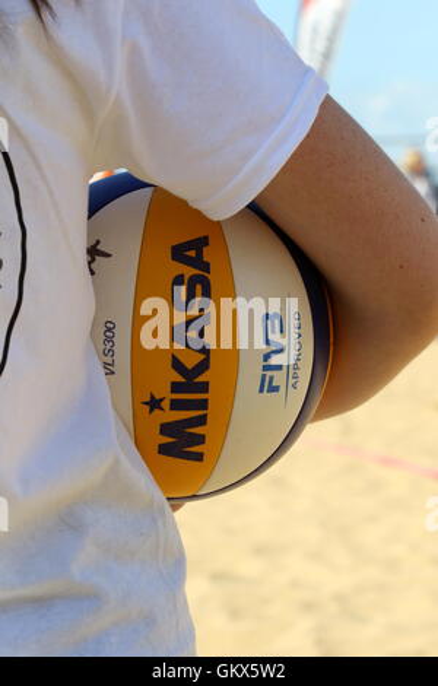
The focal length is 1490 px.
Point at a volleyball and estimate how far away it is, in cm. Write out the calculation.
Location: (205, 336)
Edges: (126, 172), (254, 476)
Size in the image = sqrt((254 - 126)**2 + (476 - 172)**2) = 330 px
Real size ~ 20.6 cm
Distance from the camera = focal length * real size / size in the image = 1490 * 20.6 / 330 = 93.0 cm
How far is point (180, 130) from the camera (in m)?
0.759
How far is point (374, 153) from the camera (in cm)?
81.3
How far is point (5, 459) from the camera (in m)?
0.752
